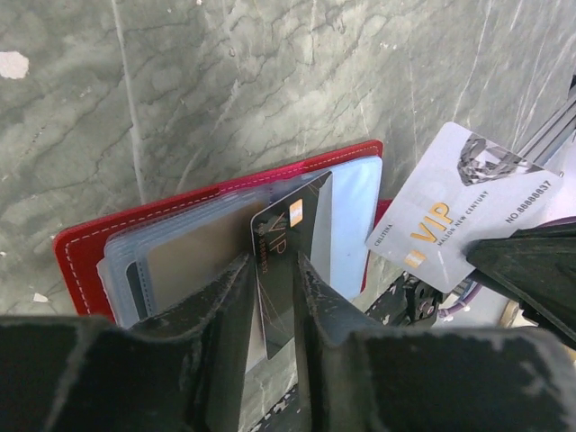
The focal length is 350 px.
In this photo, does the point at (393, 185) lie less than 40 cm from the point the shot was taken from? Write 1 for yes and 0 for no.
1

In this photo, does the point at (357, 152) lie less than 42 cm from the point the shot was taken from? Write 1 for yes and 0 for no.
1

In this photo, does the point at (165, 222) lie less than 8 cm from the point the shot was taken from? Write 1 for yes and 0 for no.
0

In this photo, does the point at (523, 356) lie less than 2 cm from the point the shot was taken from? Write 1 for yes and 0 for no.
0

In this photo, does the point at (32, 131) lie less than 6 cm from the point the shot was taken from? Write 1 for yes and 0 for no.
0

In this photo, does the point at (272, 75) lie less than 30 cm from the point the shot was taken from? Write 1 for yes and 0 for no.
1

